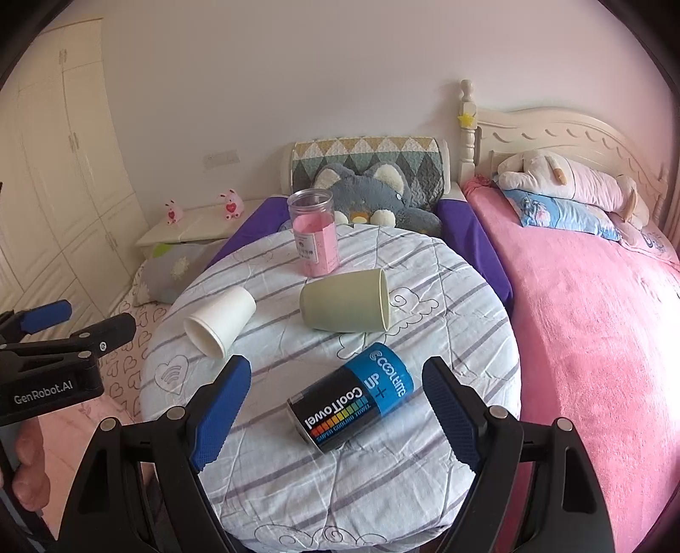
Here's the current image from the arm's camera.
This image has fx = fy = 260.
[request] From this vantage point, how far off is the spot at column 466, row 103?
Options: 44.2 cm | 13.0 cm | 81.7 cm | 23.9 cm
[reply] 81.7 cm
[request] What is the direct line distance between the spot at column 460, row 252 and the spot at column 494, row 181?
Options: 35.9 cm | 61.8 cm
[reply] 61.8 cm
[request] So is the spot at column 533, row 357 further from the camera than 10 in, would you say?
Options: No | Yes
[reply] Yes
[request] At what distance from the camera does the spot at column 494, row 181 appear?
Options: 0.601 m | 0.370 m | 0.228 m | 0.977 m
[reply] 0.977 m
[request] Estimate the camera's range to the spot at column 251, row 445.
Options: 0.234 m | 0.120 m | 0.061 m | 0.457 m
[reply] 0.234 m
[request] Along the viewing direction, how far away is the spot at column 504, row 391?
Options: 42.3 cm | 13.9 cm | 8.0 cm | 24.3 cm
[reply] 24.3 cm
